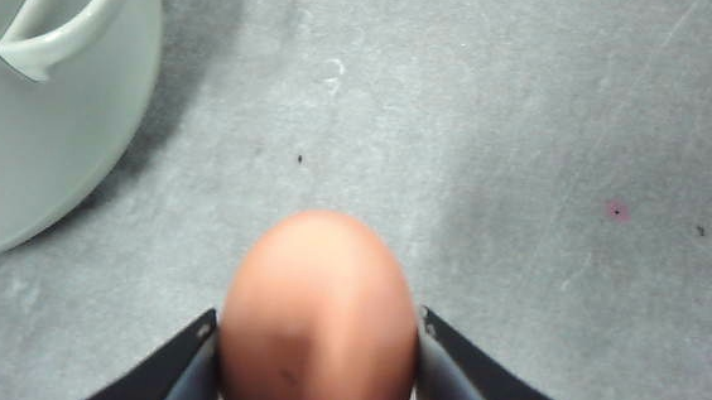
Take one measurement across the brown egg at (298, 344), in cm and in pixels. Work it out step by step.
True span ≈ 4.0 cm
Edge pixels: (218, 349), (416, 337)
Apparent span = √((416 - 218)² + (349 - 337)²) = 198 px
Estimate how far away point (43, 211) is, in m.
0.28
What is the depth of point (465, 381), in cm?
9.6
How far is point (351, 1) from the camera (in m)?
0.33
